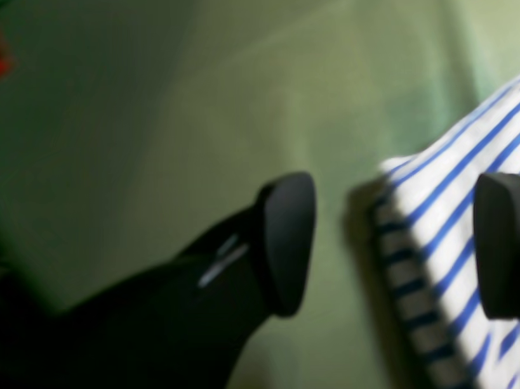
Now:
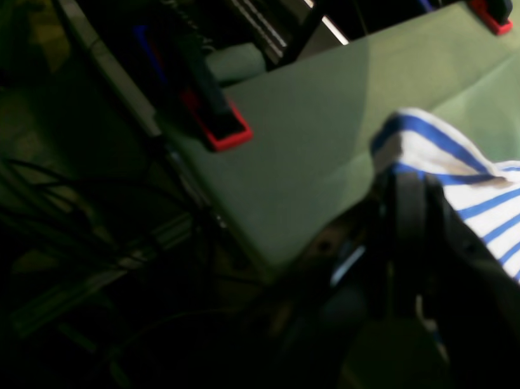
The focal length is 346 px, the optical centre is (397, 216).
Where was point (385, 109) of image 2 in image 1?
[226, 20]
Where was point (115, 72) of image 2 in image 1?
out of view
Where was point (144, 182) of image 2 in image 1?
hidden
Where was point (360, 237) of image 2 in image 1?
on the gripper
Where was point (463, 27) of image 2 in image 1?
out of view
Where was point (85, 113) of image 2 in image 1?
out of view
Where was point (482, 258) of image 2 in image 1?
on the gripper
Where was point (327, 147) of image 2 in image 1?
[128, 75]
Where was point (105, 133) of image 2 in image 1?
out of view
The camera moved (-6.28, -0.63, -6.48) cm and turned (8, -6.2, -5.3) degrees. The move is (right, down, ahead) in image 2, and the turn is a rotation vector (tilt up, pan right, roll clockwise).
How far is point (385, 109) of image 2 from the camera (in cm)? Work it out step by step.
Same point in image 1: (226, 20)
Lens distortion: small
Corrected for the turn = (226, 20) rotated by (-8, 6.2, 5.3) degrees = (294, 75)
Disparity in x = 294 - 385 = -91 px
Pixels from centre = 294 - 397 = -103 px
Depth = (focal length · move right - pixels from centre · move ahead) / disparity = (346 · (-6.28) - (-103) · (-6.48)) / (-91) = (-2172.88 - 667.44) / (-91) = -2840.32 / (-91) = 31.2 cm
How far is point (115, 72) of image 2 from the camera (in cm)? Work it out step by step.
Same point in image 1: out of view, so can't triangulate
Depth by eye ≈ 68.8 cm
